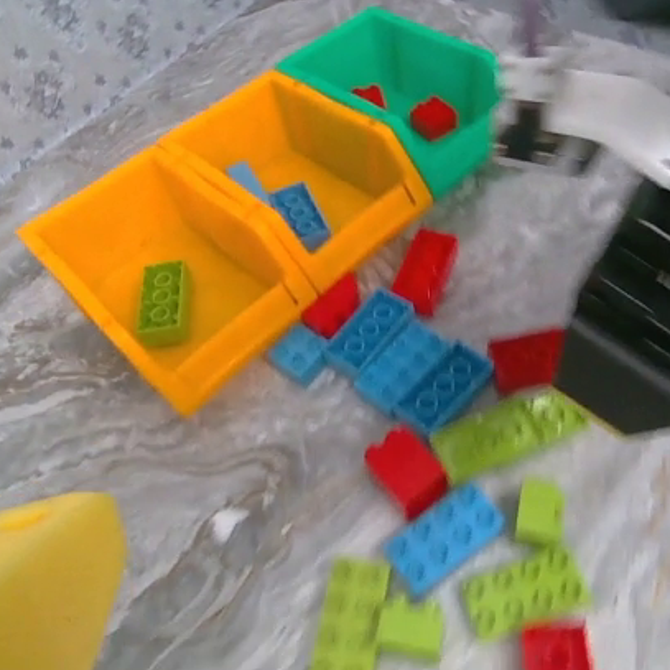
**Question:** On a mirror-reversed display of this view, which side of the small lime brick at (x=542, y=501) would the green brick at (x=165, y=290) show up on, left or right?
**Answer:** Right.

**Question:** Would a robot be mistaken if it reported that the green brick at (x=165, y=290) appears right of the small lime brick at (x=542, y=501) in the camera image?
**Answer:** Yes.

